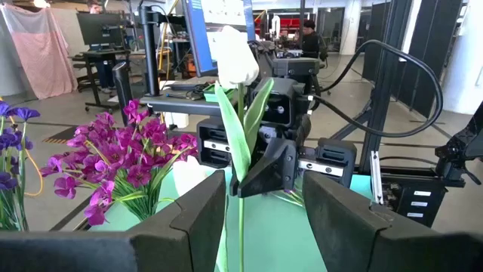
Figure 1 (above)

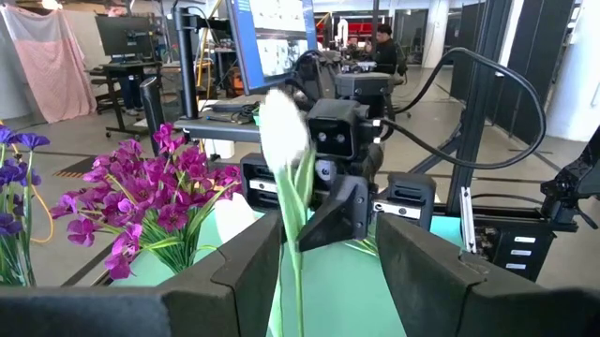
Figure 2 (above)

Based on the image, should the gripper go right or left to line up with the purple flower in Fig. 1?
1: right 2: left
2: left

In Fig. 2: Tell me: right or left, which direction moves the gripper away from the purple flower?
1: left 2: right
2: right

